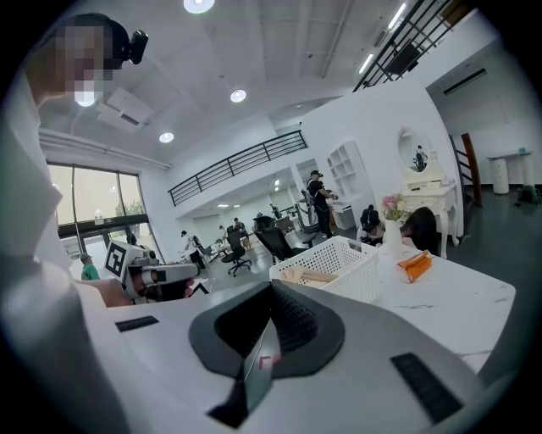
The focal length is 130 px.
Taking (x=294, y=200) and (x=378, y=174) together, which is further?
(x=294, y=200)

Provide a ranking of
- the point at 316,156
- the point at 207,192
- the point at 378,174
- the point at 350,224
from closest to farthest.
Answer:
1. the point at 378,174
2. the point at 350,224
3. the point at 316,156
4. the point at 207,192

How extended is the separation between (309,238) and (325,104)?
10.114 ft

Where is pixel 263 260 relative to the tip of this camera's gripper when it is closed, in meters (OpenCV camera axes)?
(-0.204, 1.034, 3.137)

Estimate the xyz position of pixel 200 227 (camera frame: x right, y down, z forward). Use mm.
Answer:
(-3075, 374, 5091)

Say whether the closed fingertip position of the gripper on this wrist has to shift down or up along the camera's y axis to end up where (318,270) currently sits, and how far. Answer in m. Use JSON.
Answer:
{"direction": "down", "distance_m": 0.191}

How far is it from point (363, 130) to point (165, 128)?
5.708 meters

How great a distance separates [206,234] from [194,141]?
12.569 feet

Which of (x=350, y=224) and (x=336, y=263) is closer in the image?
(x=336, y=263)

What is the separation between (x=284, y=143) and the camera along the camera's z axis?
14.407 ft

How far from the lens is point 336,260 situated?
56.7 cm

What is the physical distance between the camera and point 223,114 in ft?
12.237

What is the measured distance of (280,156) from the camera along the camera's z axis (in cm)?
439.6

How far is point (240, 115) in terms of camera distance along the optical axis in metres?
3.980

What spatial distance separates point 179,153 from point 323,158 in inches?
218.79

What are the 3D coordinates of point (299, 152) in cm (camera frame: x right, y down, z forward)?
(100.6, -245.0, 434.8)

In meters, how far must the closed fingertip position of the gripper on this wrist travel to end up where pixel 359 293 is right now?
0.409

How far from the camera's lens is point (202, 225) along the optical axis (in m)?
5.107

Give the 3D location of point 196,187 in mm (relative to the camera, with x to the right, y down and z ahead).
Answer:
(-2964, -1218, 4522)

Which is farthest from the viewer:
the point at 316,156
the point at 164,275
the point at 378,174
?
the point at 316,156

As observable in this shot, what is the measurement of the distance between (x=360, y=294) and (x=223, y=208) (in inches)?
215.84

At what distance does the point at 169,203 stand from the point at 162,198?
360mm

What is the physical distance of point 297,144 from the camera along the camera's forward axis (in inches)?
171.93

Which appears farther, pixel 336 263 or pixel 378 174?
pixel 378 174

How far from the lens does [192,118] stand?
3.343 metres

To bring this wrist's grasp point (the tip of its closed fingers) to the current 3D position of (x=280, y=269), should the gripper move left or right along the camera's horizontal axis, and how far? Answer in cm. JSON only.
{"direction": "right", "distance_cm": 4.6}

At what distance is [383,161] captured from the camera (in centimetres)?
165.1
